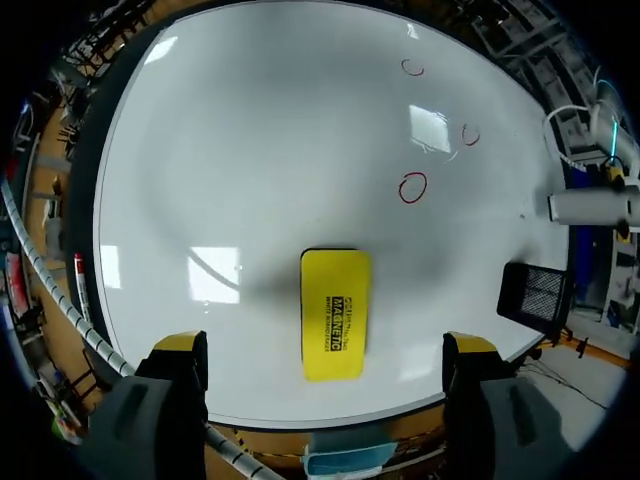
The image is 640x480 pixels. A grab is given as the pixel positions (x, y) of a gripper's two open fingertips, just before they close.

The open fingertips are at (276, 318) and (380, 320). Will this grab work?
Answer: Yes

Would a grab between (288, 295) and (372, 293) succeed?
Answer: Yes

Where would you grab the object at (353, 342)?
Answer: [[287, 316], [371, 312]]

